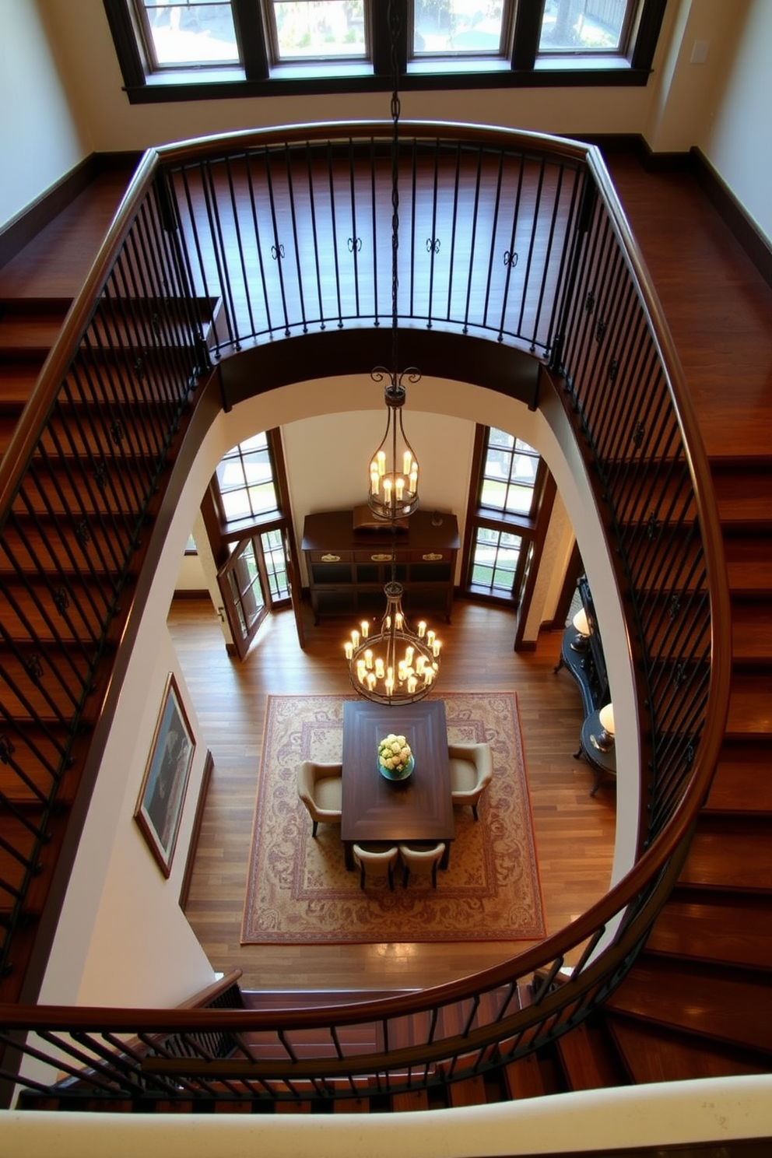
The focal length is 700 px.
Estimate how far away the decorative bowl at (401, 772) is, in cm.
565.2
